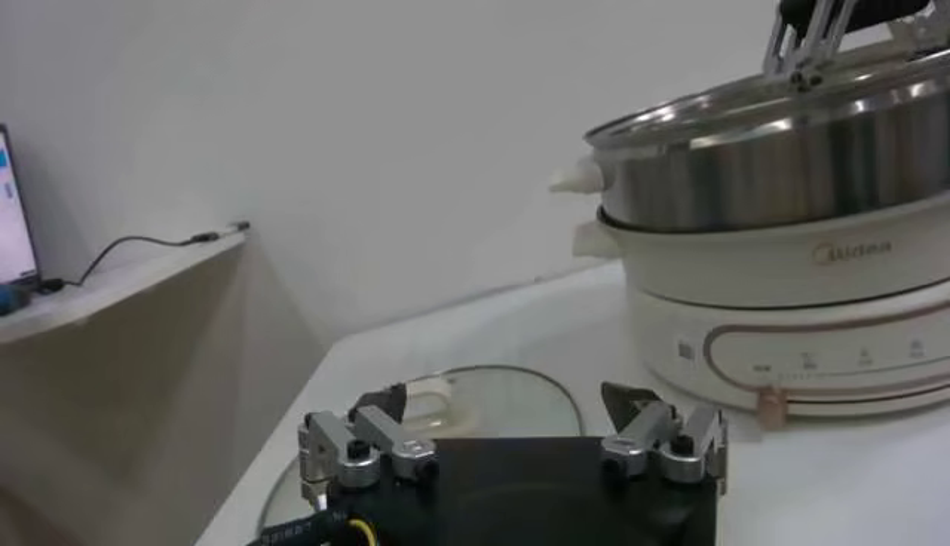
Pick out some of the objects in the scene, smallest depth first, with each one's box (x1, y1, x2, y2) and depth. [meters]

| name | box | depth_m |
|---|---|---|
| stainless steel steamer pot | [586, 50, 950, 233] | 0.279 |
| white electric cooker | [555, 0, 950, 420] | 0.286 |
| white wall shelf | [0, 233, 246, 344] | 0.512 |
| black cable | [37, 221, 251, 294] | 0.668 |
| laptop | [0, 125, 39, 285] | 0.737 |

